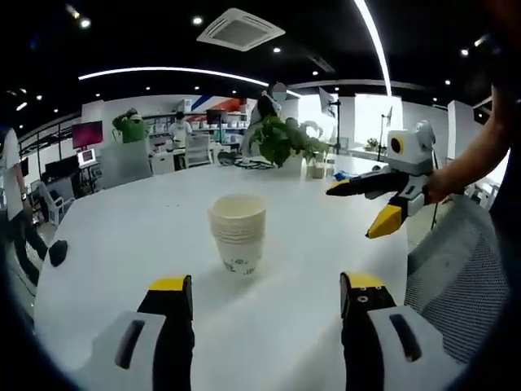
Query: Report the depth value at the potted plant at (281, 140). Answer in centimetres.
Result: 74.0
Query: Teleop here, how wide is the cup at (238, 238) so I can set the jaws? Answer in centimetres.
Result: 6.4
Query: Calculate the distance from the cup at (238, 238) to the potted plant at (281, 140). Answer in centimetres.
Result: 62.8
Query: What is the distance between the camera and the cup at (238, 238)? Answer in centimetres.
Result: 19.5
